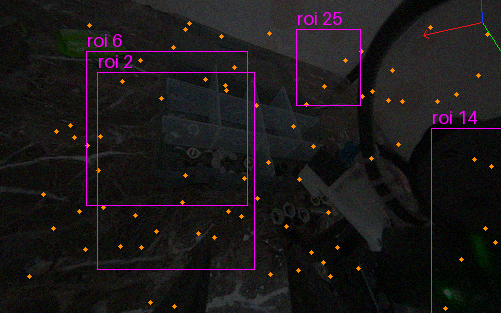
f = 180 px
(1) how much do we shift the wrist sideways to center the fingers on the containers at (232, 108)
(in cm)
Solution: 2.4 cm left
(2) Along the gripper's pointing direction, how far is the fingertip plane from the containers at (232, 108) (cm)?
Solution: roughly 24.4 cm
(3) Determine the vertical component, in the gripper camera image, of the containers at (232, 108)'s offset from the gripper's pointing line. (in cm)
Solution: 2.0 cm up
